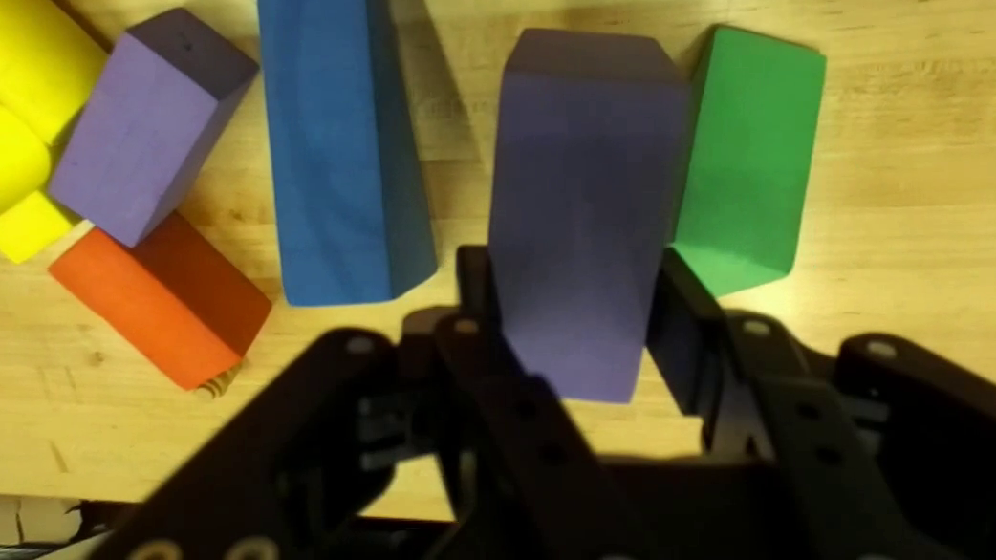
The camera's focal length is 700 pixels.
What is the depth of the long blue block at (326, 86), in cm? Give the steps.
True size ~ 4.6 cm
Endpoints: (264, 92), (402, 79)
Size in pixels = sqrt((402 - 264)**2 + (92 - 79)**2) = 139 px
Depth = focal length * true size / size in pixels = 700 * 4.6 / 139 = 23.2 cm
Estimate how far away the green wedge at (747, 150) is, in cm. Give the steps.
True size ~ 8.4 cm
Endpoints: (725, 295), (766, 35)
Size in pixels = sqrt((766 - 725)**2 + (295 - 35)**2) = 263 px
Depth = focal length * true size / size in pixels = 700 * 8.4 / 263 = 22.4 cm
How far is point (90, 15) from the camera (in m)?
0.261
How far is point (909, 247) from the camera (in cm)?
25.6
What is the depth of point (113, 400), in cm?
36.4
